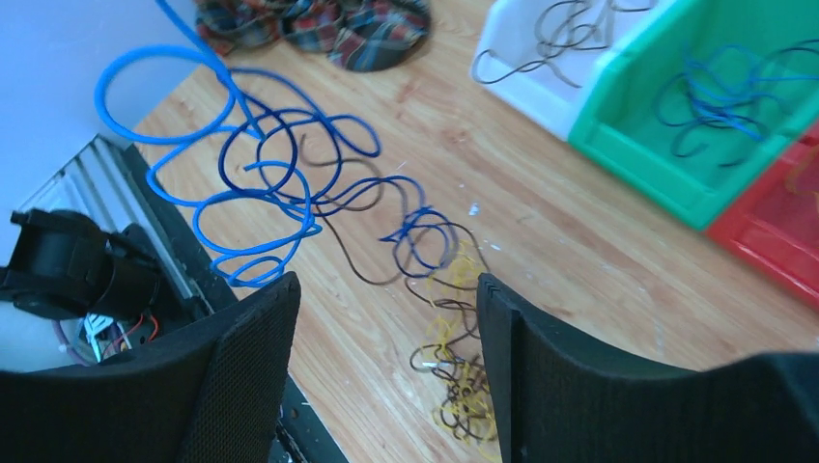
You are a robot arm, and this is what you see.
(1) In a per-half count of items, which half's total, right or left, does the glossy red plastic bin at pixel x=766, y=227 add to? Answer in JSON.
Solution: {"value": "right"}
(2) If you covered the half of the photo that does show the part of the glossy red plastic bin at pixel x=766, y=227, which half would stay visible, left or right? Answer in JSON.
Solution: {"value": "left"}
